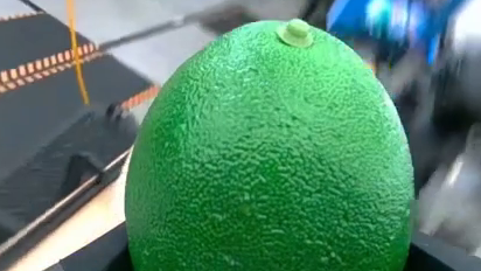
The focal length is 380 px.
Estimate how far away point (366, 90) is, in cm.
7.7
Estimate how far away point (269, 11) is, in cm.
466.5
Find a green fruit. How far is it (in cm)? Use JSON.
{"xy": [271, 195], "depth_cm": 6.9}
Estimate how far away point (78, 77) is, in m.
2.346
